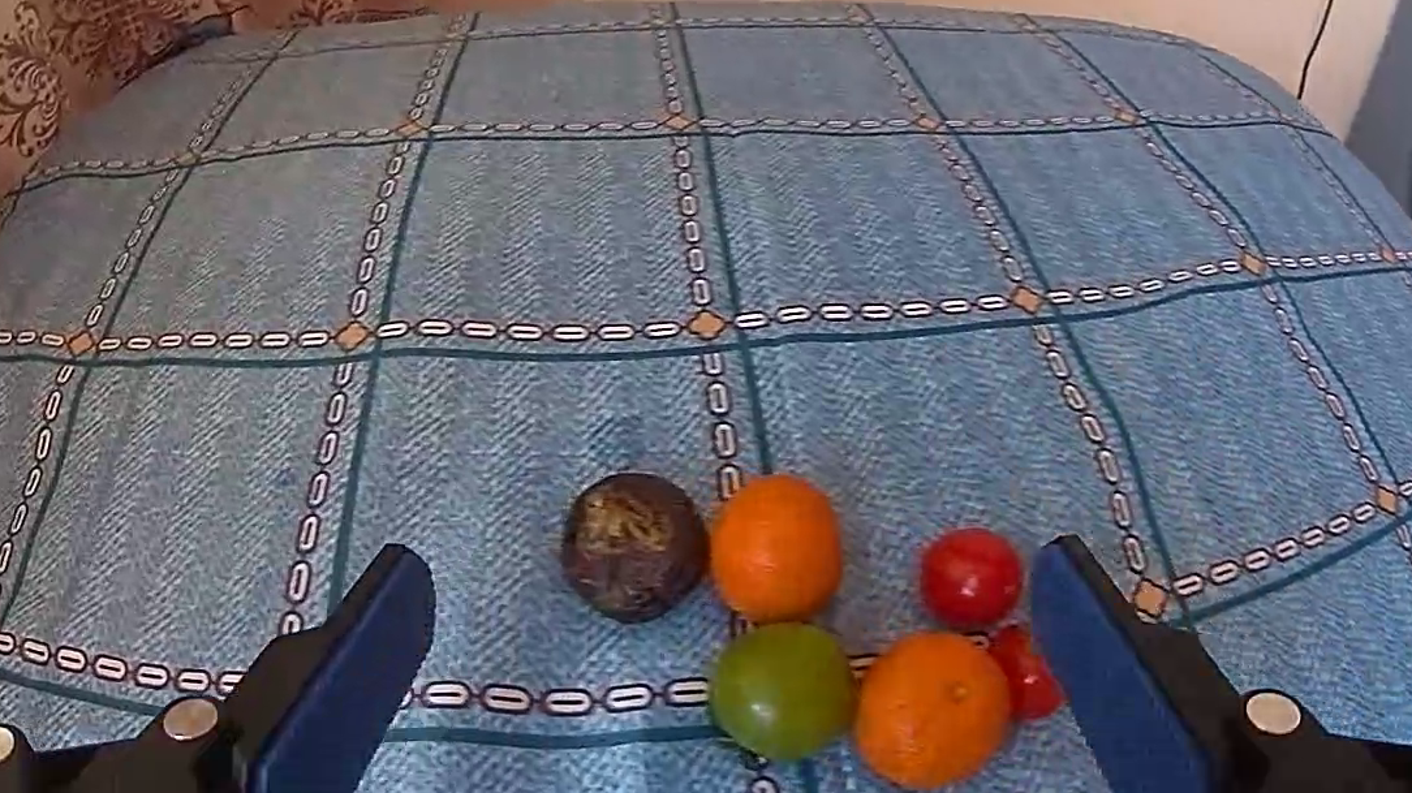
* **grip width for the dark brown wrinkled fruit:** 0.039 m.
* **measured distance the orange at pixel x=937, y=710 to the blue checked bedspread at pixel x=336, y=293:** 0.248 m.
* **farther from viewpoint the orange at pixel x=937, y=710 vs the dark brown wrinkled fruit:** The dark brown wrinkled fruit.
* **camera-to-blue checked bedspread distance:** 0.279 m.
